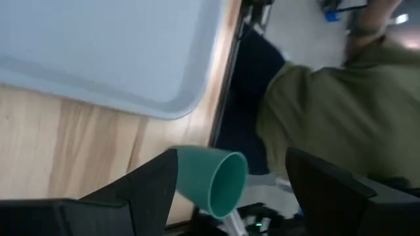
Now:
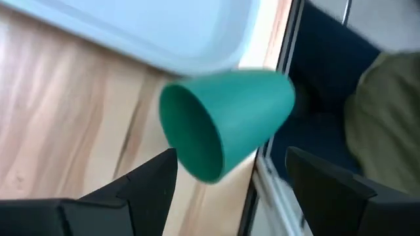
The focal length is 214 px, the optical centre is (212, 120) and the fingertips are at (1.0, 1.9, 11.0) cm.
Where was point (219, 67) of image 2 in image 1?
[186, 109]
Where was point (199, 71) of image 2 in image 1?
[172, 115]
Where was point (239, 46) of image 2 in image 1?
[198, 93]
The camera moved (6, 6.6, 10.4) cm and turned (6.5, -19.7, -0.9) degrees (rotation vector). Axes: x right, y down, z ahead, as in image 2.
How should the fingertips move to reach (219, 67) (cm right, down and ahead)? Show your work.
Match in image 1: (186, 109)
Lens distortion: small
Corrected for the turn = (186, 109) rotated by (-6.5, 19.7, 0.9) degrees = (261, 134)
Disparity in y = 134 - 67 = 67 px
Pixels from centre = 134 - 120 = 14 px
Depth = (focal length * move down - pixels from centre * move ahead) / disparity = (214 * 6.6 - 14 * 10.4) / 67 = (1412.4 - 145.6) / 67 = 1266.8 / 67 = 18.9 cm
Right of the camera = (x - centre x) * depth / focal length = (219 - 212) * 18.9 / 214 = 0.6 cm
Down from the camera = (y - centre y) * depth / focal length = (67 - 120) * 18.9 / 214 = -4.7 cm
Offset = (right, down, depth) - fingertips = (0.6, -4.7, 18.9) - (1.0, 1.9, 11.0) = (-0.4, -6.6, 7.9) cm
Between the fingers? no
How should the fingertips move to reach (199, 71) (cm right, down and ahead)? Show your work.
Match in image 1: (172, 115)
Lens distortion: small
Corrected for the turn = (172, 115) rotated by (-6.5, 19.7, 0.9) degrees = (246, 139)
Disparity in y = 139 - 71 = 68 px
Pixels from centre = 139 - 120 = 19 px
Depth = (focal length * move down - pixels from centre * move ahead) / disparity = (214 * 6.6 - 19 * 10.4) / 68 = (1412.4 - 197.6) / 68 = 1214.8 / 68 = 17.9 cm
Right of the camera = (x - centre x) * depth / focal length = (199 - 212) * 17.9 / 214 = -1.1 cm
Down from the camera = (y - centre y) * depth / focal length = (71 - 120) * 17.9 / 214 = -4.1 cm
Offset = (right, down, depth) - fingertips = (-1.1, -4.1, 17.9) - (1.0, 1.9, 11.0) = (-2.1, -6.0, 6.9) cm
Between the fingers? no
